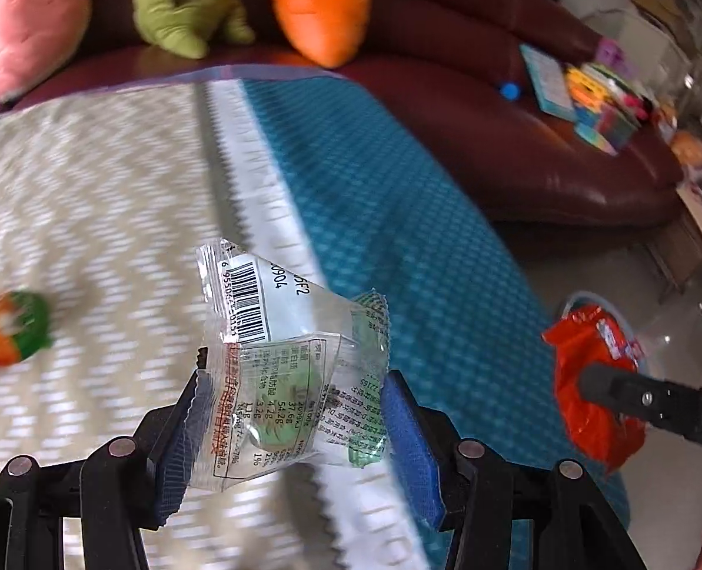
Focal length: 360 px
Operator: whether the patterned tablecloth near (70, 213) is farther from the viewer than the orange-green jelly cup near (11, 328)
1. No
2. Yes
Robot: 2
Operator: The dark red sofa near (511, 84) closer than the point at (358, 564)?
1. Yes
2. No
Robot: 2
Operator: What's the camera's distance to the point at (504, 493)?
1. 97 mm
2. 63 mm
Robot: 2
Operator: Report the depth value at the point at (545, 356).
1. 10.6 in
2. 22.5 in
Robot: 1
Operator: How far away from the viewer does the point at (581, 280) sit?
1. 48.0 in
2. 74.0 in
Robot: 1
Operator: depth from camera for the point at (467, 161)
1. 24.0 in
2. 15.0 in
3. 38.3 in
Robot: 1
